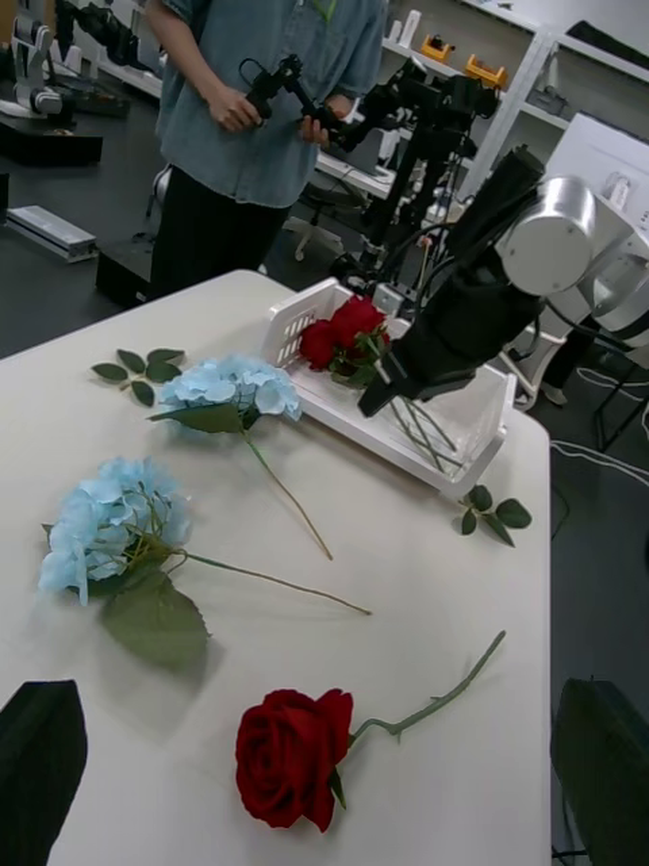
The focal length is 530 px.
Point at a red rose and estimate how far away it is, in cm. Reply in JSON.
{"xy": [287, 759], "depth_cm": 34.5}
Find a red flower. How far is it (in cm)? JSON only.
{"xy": [318, 344], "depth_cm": 84.9}
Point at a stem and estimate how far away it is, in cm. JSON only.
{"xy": [398, 728], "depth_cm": 45.2}
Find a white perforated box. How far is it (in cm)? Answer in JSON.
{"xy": [486, 435], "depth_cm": 74.5}
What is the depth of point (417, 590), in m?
0.591
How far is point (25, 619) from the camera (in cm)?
41.3
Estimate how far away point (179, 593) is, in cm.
47.6
